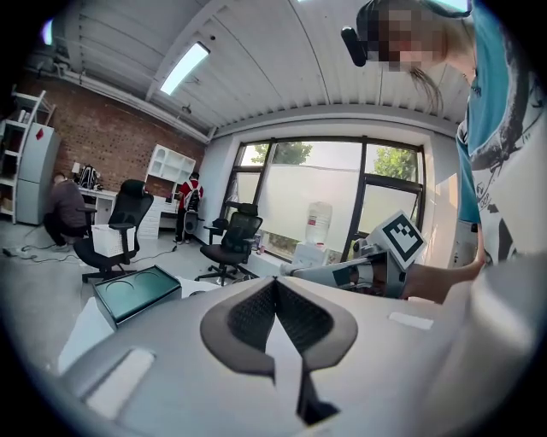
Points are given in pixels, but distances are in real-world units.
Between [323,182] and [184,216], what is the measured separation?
8.846 ft

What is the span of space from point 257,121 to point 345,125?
156.3 cm

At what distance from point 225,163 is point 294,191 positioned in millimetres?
1668

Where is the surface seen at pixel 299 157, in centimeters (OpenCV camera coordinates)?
(41.8, -100.5, 213.3)

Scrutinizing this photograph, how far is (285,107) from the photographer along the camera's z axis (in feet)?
5.98

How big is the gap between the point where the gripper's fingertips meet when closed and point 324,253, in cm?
130.9

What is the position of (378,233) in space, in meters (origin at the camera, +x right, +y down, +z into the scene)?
(0.128, 0.024, 0.136)

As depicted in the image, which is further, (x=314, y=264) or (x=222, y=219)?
(x=222, y=219)

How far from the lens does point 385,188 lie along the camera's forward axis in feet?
4.80

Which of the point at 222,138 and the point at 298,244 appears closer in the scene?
the point at 298,244

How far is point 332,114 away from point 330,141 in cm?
45.1

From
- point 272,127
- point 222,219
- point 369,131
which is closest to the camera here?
point 369,131

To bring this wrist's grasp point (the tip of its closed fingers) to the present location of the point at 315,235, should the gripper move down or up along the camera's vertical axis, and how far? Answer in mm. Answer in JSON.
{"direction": "down", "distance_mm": 167}

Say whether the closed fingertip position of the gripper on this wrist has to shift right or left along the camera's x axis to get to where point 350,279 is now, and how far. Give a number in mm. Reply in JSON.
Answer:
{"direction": "right", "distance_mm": 87}

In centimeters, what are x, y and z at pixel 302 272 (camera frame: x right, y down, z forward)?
(3.5, 7.7, 16.1)

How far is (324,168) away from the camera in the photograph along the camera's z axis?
6.231 feet

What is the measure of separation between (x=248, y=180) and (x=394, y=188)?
2.56 meters

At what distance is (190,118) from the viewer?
229.6 cm

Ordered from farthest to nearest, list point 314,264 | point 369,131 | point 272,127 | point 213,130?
point 213,130, point 272,127, point 369,131, point 314,264

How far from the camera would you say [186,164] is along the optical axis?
8.319 feet

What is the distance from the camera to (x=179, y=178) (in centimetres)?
247.8

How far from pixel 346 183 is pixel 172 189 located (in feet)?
11.38

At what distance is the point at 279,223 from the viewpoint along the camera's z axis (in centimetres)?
218.1

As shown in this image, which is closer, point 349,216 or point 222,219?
point 349,216

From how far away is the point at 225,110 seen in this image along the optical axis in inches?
81.11

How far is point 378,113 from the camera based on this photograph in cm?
117.3

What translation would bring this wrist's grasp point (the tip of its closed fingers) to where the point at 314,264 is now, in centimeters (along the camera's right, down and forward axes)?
(39.8, 46.0, 114.7)
